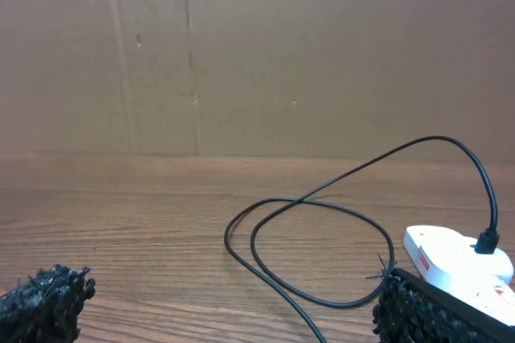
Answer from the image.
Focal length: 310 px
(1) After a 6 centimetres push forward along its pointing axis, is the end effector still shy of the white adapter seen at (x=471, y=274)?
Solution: yes
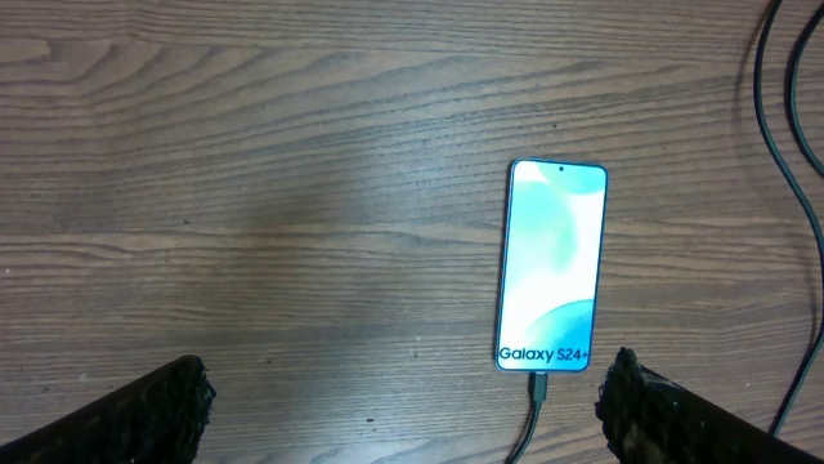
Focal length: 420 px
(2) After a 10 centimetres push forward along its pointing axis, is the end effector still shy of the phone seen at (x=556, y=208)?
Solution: yes
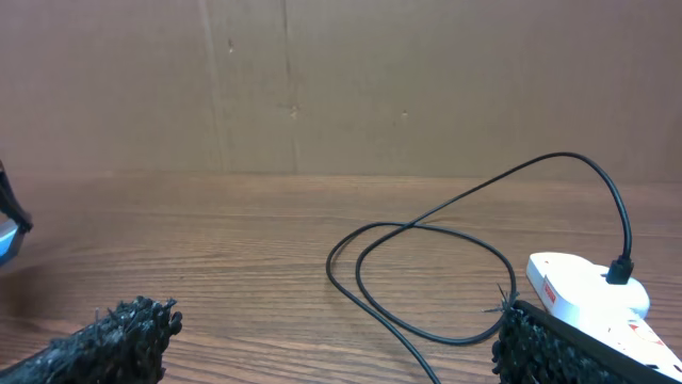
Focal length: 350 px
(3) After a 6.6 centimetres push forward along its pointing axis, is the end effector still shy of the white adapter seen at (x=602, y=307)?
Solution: yes
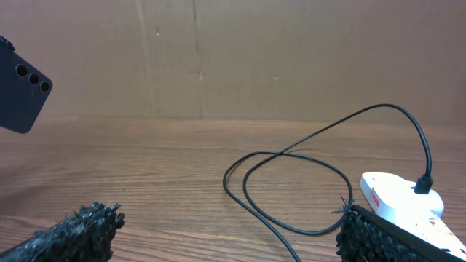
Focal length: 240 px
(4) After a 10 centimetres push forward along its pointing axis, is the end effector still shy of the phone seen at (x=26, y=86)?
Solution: yes
